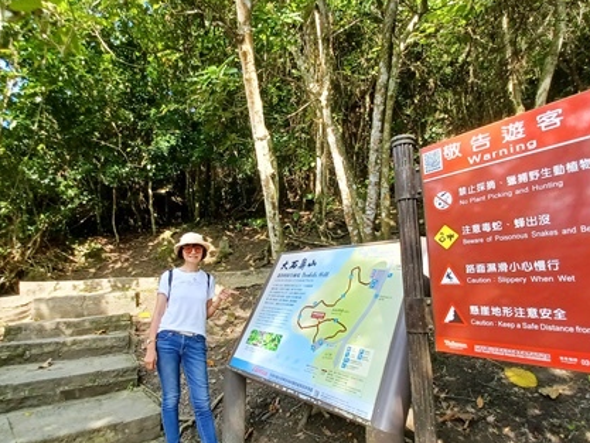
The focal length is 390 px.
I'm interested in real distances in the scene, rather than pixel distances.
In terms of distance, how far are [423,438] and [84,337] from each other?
3.46 meters

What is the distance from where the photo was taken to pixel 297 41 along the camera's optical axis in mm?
5003

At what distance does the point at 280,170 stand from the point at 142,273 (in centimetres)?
342

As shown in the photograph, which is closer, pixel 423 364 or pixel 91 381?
pixel 423 364

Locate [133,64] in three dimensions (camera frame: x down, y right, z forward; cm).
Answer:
(-303, -313, 733)

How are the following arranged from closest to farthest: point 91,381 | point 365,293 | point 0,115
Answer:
point 365,293
point 91,381
point 0,115

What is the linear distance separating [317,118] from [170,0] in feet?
8.38

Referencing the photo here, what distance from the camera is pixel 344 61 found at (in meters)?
6.75

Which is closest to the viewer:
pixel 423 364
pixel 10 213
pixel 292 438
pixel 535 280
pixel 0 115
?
pixel 535 280

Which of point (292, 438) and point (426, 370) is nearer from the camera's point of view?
point (426, 370)

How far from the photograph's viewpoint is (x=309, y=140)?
7.17 m

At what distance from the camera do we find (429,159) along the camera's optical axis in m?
1.76

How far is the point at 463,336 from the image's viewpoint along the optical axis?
1573mm

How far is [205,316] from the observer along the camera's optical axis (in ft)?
8.71

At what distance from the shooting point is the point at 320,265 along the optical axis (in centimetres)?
254

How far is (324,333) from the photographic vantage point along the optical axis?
219cm

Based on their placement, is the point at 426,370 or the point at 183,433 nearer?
the point at 426,370

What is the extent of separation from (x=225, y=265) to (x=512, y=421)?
4945mm

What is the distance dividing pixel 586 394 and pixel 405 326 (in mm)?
1919

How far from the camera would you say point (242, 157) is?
7.80 metres

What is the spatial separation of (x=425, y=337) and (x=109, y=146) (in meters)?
7.59

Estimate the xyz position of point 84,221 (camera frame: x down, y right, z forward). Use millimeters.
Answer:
(0, -5017, 8809)

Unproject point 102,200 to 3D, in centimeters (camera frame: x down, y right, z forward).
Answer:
(-50, -454, 878)
